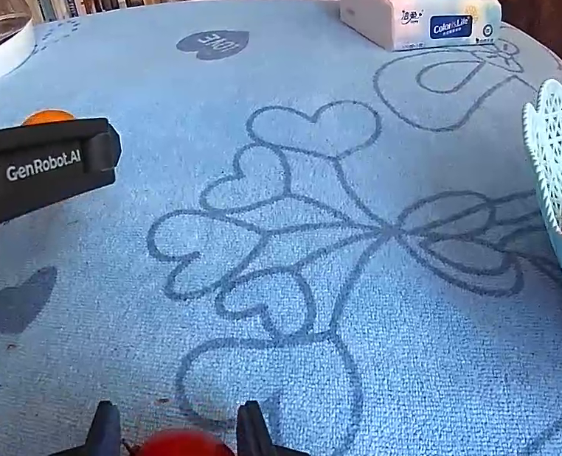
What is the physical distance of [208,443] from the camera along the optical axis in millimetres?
104

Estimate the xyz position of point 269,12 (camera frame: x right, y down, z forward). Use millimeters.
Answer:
(-1, -218, 422)

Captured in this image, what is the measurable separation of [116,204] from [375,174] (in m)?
0.13

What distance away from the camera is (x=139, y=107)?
277 millimetres

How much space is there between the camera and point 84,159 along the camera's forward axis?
0.11 m

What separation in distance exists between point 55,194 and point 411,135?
0.663ft

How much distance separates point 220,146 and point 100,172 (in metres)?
0.13

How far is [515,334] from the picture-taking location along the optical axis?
6.05 inches

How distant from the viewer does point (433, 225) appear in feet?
0.64

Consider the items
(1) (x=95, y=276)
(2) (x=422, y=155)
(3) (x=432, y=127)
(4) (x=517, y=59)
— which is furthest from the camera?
(4) (x=517, y=59)

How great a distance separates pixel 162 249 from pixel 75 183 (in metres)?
0.09

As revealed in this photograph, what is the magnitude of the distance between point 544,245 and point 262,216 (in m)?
0.13

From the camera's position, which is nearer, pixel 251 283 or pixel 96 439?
pixel 96 439

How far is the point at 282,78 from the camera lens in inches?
11.72

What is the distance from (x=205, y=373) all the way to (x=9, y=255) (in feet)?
0.38

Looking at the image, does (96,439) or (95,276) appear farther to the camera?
(95,276)

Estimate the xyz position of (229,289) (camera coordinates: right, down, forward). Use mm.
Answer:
(-19, 23, 168)

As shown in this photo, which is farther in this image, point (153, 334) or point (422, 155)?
point (422, 155)

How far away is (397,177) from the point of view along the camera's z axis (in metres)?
0.22

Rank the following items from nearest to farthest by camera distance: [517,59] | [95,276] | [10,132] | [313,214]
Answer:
[10,132], [95,276], [313,214], [517,59]

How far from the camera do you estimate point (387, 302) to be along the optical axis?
0.16m

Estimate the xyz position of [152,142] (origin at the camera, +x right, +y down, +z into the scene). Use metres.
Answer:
(-0.070, -0.049, 0.246)

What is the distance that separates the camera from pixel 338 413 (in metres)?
0.13
